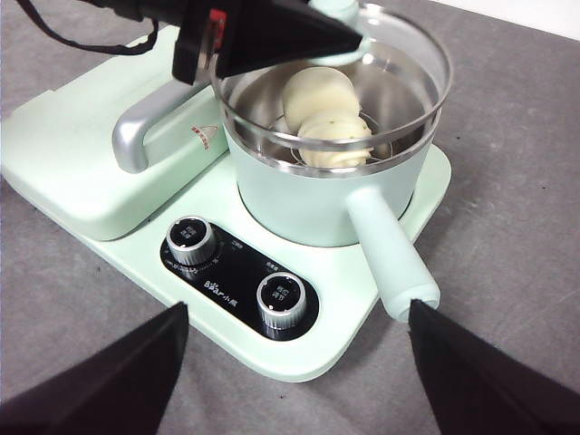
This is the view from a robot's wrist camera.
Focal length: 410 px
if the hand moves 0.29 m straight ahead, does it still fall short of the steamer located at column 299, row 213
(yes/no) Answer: no
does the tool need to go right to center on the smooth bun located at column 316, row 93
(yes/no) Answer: yes
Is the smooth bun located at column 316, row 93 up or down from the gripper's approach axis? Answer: It's up.
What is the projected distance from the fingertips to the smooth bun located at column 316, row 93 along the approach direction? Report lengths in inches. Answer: Still 8.9 in.
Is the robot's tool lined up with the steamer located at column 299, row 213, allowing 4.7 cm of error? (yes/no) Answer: yes
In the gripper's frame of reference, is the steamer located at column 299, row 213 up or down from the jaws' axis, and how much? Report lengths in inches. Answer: Go 1.1 in down.
